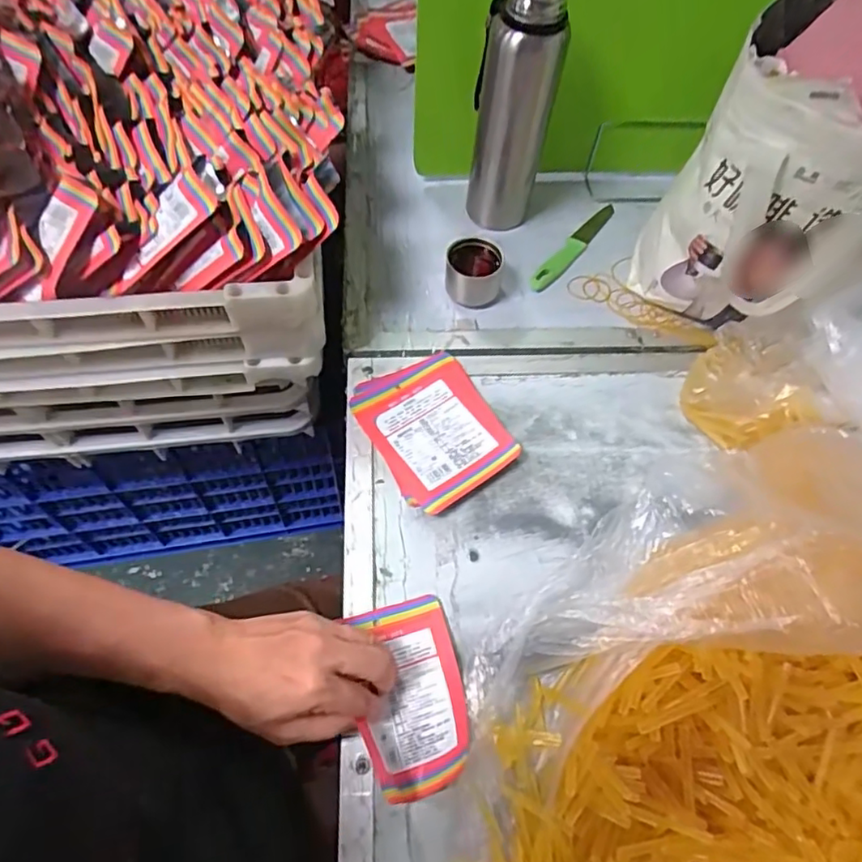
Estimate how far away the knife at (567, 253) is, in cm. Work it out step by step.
Edge pixels: (531, 289), (613, 207)
True size across the view ≈ 14.0 cm
Apparent size = √((613 - 531)² + (289 - 207)²) = 116 px
Focal length ≈ 590 px
Distance = focal length · true size / apparent size = 590 · 14.0 / 116 = 71.2 cm
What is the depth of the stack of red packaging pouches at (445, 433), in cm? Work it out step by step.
Edge pixels: (373, 377), (459, 500)
True size across the view ≈ 14.6 cm
Apparent size = √((459 - 373)² + (500 - 377)²) = 150 px
Distance = focal length · true size / apparent size = 590 · 14.6 / 150 = 57.4 cm
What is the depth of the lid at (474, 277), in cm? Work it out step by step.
Edge pixels: (474, 237), (474, 308)
True size across the view ≈ 7.9 cm
Apparent size = 308 - 237 = 71 px
Distance = focal length · true size / apparent size = 590 · 7.9 / 71 = 65.6 cm
